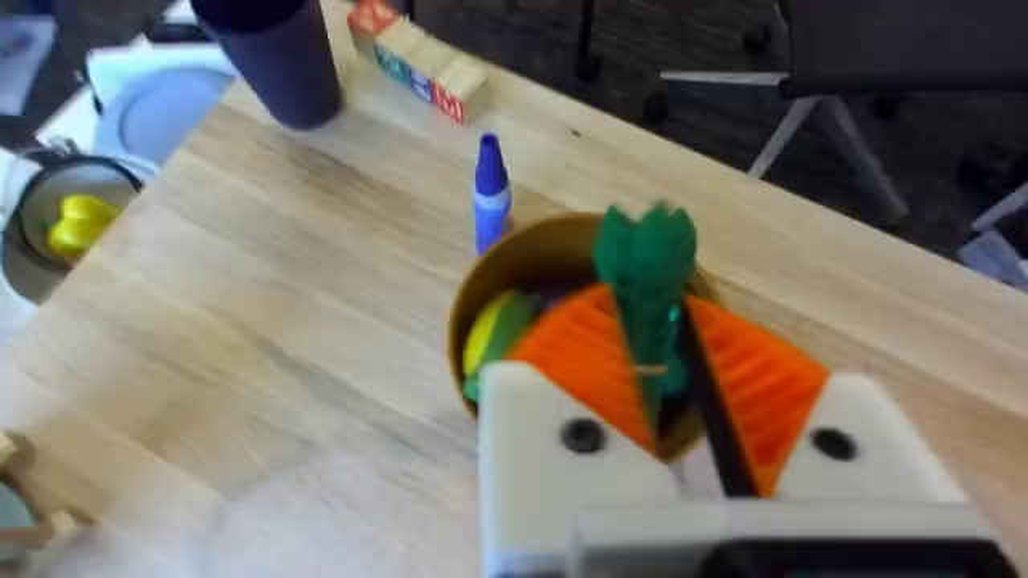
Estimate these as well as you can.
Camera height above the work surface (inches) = 14.4
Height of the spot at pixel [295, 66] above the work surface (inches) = 2.5
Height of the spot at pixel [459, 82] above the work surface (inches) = 1.2
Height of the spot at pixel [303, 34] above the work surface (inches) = 3.2
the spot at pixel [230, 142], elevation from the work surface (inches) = 0.0
